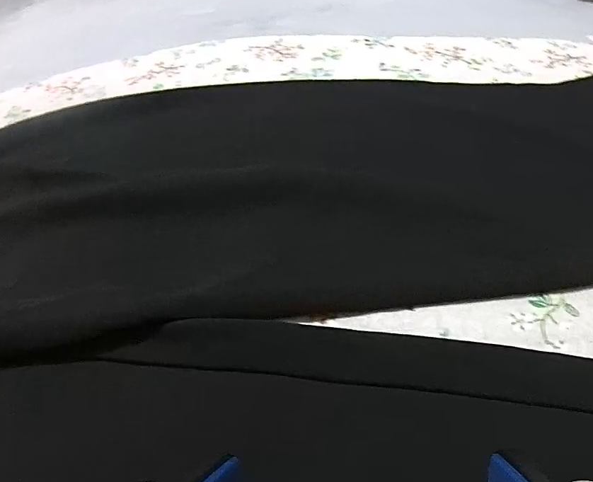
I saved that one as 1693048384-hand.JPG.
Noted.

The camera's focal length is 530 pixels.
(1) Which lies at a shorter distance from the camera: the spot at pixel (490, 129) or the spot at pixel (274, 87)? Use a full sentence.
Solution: In the comparison between the spot at pixel (490, 129) and the spot at pixel (274, 87), the closer to the camera is the spot at pixel (490, 129).
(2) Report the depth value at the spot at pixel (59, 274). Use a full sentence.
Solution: Looking through the camera, the spot at pixel (59, 274) is about 23.5 centimeters away.
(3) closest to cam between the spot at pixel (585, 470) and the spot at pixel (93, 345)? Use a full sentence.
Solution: Of the spot at pixel (585, 470) and the spot at pixel (93, 345), the one in front from the camera's view is the spot at pixel (585, 470).
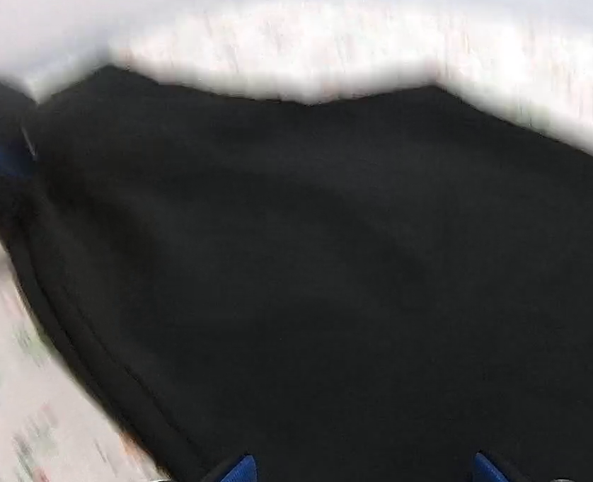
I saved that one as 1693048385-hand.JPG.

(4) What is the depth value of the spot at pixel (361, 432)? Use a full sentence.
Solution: Looking through the camera, the spot at pixel (361, 432) is about 15.9 centimeters away.
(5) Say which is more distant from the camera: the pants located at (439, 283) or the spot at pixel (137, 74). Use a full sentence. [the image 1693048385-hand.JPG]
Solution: In terms of distance to the camera, between the pants located at (439, 283) and the spot at pixel (137, 74) the larger belongs to the spot at pixel (137, 74).
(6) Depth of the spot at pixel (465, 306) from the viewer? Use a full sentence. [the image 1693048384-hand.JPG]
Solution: From where the picture was taken, the spot at pixel (465, 306) is about 19.6 centimeters away.
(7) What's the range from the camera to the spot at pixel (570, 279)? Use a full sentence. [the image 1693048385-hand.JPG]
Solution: The range from the camera to the spot at pixel (570, 279) is 20.2 centimeters.
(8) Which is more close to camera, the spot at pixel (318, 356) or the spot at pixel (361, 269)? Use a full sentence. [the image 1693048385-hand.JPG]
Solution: Between the spot at pixel (318, 356) and the spot at pixel (361, 269), the one that comes first in depth is the spot at pixel (318, 356).
